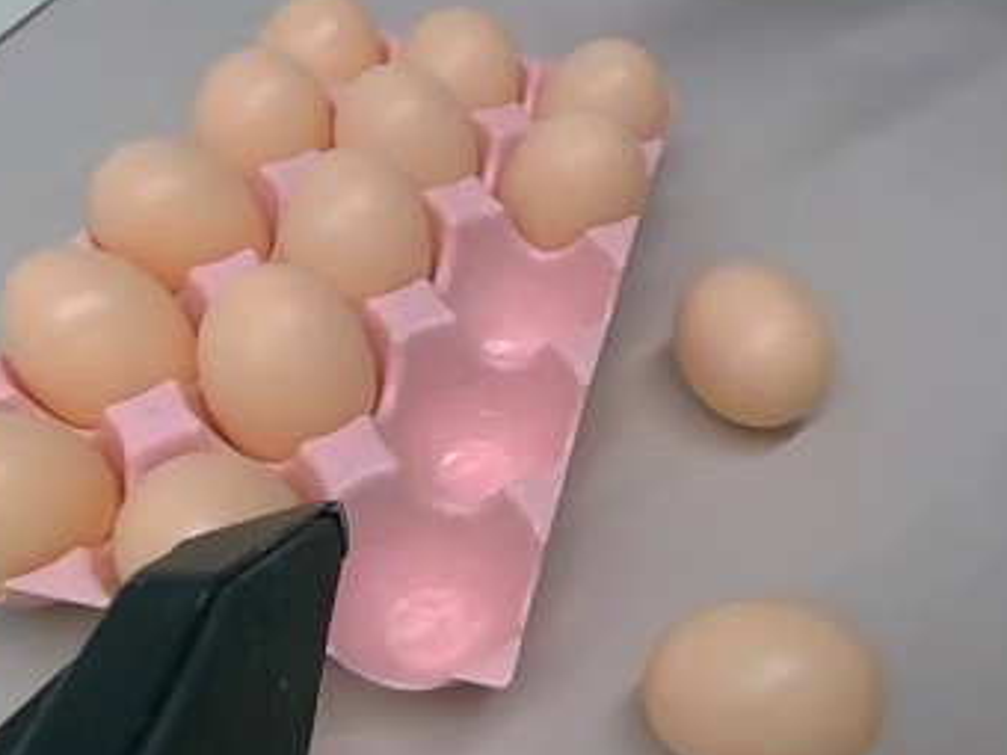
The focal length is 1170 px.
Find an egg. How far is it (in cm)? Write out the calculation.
Pixel: (762, 694)
Endpoints: (644, 695), (884, 695)
Apparent size = 884 - 644 = 240 px
Physical size ≈ 4.7 cm
Distance = focal length · physical size / apparent size = 1170 · 4.7 / 240 = 22.9 cm
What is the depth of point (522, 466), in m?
0.277
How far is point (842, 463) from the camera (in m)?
0.302
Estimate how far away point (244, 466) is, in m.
0.236
